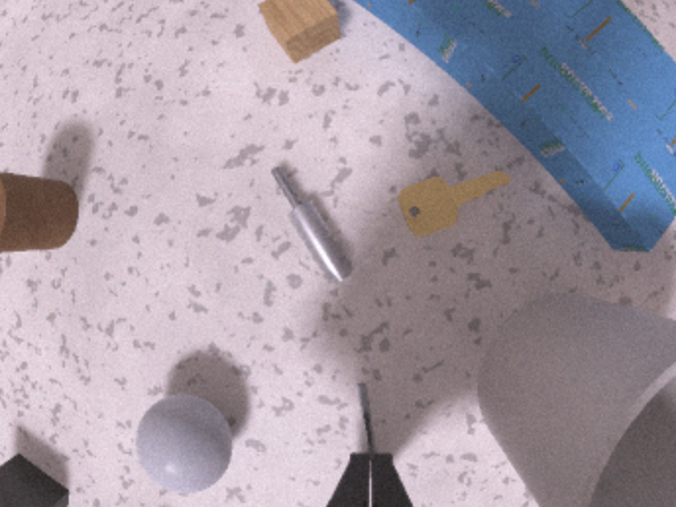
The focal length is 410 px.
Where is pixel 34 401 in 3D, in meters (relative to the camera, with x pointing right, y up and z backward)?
(-0.164, -0.068, -0.170)

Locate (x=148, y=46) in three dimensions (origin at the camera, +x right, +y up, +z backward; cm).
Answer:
(-8.7, 9.8, -16.3)

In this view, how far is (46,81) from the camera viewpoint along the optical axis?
166mm

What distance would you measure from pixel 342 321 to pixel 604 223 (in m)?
0.11

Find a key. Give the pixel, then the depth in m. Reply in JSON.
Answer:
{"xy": [443, 201], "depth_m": 0.153}

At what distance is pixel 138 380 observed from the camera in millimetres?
165

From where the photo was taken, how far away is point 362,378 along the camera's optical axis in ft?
0.52

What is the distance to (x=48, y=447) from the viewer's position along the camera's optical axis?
17.0 centimetres

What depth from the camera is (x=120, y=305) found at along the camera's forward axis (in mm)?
165

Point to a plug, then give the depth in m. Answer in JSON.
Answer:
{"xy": [313, 232], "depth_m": 0.149}

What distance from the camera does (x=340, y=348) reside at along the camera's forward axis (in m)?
0.16

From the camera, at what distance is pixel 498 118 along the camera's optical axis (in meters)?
0.15

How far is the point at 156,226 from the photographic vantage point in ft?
0.54

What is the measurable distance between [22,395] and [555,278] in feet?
0.88

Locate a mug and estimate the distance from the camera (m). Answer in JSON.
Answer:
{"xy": [667, 458], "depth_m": 0.105}

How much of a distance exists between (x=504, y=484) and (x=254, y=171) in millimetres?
174

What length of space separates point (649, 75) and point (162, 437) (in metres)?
0.23

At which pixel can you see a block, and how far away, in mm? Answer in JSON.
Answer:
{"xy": [301, 20], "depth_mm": 137}

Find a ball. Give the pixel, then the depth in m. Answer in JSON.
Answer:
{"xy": [183, 443], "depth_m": 0.128}
